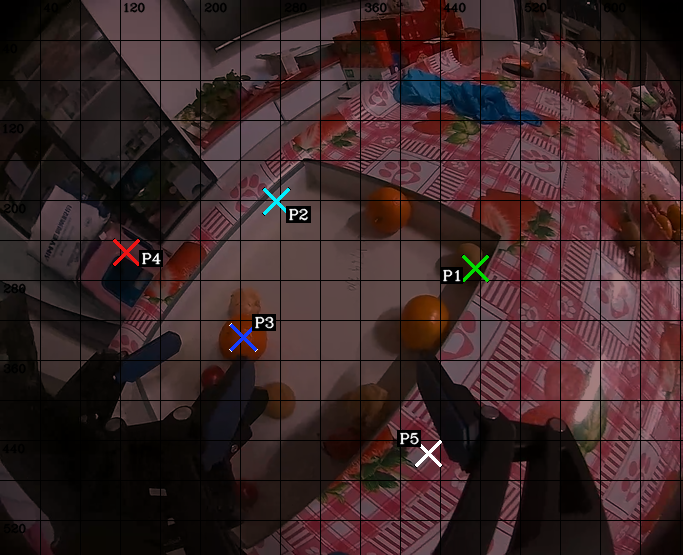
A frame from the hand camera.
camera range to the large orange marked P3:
18.3 cm
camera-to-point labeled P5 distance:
14.3 cm
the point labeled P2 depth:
25.5 cm
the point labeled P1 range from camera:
16.4 cm
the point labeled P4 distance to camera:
83.0 cm
